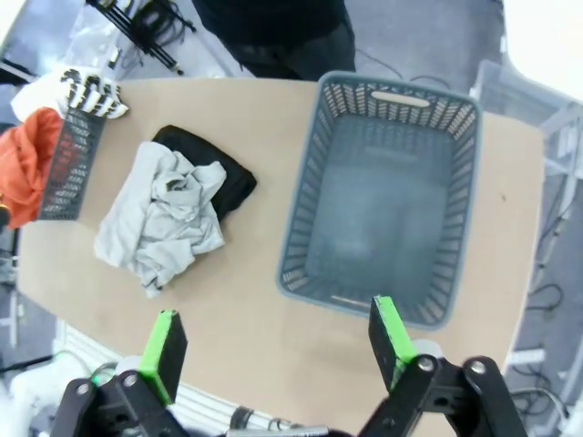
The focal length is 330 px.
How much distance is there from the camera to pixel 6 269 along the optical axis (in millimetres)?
1752

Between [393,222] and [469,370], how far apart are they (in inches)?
16.94

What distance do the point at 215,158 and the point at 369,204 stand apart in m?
0.268

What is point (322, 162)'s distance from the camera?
50.5 centimetres

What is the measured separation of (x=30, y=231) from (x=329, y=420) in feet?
2.880

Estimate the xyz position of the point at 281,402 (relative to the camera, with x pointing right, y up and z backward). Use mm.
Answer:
(-18, -308, -530)

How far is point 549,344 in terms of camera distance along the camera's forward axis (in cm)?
113.6

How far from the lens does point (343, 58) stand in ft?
2.508

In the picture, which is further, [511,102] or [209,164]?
[511,102]

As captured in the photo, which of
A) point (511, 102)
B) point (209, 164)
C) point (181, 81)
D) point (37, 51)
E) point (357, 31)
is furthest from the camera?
point (37, 51)

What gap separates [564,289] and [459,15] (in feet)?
4.725

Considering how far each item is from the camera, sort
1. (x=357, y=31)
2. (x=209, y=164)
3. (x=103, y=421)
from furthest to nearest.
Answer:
(x=357, y=31), (x=209, y=164), (x=103, y=421)

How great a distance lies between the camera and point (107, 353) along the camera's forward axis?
79.0 centimetres

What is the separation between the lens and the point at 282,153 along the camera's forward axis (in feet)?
1.809

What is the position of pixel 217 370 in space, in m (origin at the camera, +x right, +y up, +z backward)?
(-0.137, -0.260, -0.561)

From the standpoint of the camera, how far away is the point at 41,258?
0.696 m

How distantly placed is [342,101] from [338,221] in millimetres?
188

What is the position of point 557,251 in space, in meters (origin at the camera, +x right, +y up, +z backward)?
(1.204, -0.106, -1.158)

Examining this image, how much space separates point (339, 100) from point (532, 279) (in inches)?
51.05

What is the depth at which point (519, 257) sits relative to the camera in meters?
0.446

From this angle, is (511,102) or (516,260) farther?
(511,102)

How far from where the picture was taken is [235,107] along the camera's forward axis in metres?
0.578
